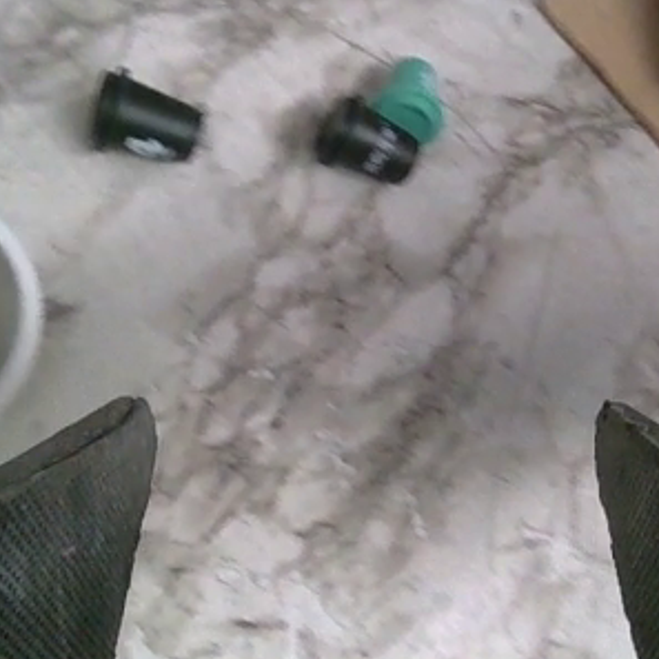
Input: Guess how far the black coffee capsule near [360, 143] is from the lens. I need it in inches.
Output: 15.4 inches
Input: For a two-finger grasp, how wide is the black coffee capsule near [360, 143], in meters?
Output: 0.027 meters
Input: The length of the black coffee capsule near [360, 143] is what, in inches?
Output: 1.8 inches
